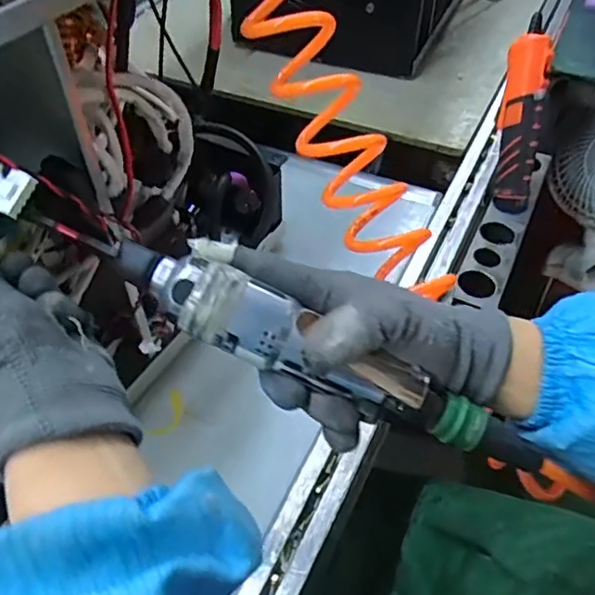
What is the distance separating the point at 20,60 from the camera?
13.91 inches

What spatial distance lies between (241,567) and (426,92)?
2.405 feet

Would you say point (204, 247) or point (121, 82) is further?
point (121, 82)

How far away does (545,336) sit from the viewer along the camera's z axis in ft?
1.109

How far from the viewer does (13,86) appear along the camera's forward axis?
359 mm

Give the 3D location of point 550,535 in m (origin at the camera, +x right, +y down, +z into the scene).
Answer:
(0.214, 0.201, 0.504)

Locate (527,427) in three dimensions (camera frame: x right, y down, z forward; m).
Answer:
(0.135, 0.076, 0.349)

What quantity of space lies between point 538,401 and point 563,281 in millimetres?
843

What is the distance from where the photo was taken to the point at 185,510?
218 mm

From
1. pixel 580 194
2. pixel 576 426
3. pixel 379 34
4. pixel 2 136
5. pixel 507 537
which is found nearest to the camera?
pixel 576 426

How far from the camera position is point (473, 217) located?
0.664 metres

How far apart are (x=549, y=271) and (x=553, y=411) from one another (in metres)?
0.842

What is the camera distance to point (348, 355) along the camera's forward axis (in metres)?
0.280

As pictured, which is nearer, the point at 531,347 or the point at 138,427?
the point at 138,427

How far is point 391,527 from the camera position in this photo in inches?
23.24

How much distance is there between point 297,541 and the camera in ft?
1.443

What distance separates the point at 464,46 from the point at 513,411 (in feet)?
2.421

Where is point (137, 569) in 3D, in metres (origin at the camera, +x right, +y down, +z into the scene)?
(-0.053, 0.090, 0.198)

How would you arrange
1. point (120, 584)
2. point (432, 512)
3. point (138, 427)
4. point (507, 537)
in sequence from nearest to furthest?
point (120, 584) < point (138, 427) < point (507, 537) < point (432, 512)

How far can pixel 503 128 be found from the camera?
684mm

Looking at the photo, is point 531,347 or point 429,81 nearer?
point 531,347

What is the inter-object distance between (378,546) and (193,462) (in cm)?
20.0

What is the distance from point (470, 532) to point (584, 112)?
2.197ft
